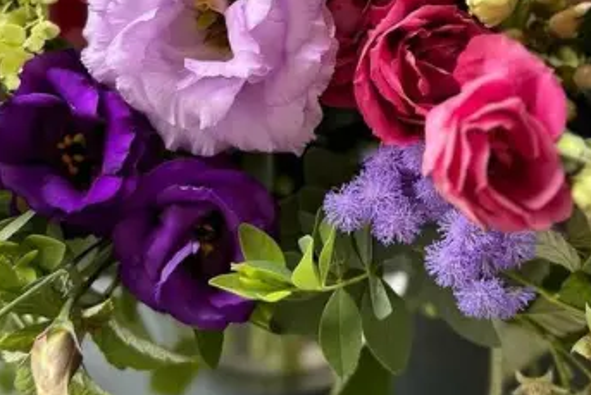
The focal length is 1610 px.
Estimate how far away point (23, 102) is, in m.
0.426
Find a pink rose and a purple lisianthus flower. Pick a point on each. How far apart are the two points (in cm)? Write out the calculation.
Pink rose: pixel (500, 138), depth: about 38.3 cm
Purple lisianthus flower: pixel (214, 18), depth: about 44.6 cm
Offset in the image plane: about 7.8 cm
Depth offset = 44.6 - 38.3 = 6.3 cm
Straight-line distance = sqrt(offset in the image plane^2 + depth offset^2) = sqrt(7.8^2 + 6.3^2) = 10.0 cm
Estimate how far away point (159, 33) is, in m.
0.425
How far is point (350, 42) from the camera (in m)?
0.436
